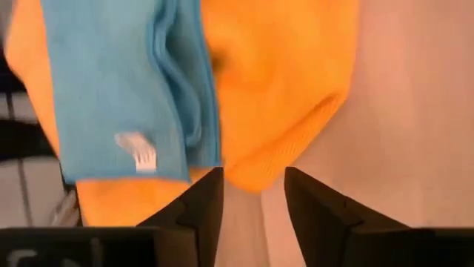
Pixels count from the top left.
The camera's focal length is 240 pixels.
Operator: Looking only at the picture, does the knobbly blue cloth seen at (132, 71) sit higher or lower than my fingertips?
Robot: higher
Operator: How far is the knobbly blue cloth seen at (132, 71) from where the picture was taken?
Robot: about 167 mm
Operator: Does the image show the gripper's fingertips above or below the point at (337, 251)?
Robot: above
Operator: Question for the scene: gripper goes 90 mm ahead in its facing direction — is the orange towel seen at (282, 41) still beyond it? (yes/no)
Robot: no
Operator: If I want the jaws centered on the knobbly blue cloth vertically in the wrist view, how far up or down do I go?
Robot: up 38 mm
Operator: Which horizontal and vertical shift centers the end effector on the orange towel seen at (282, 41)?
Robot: right 17 mm, up 57 mm
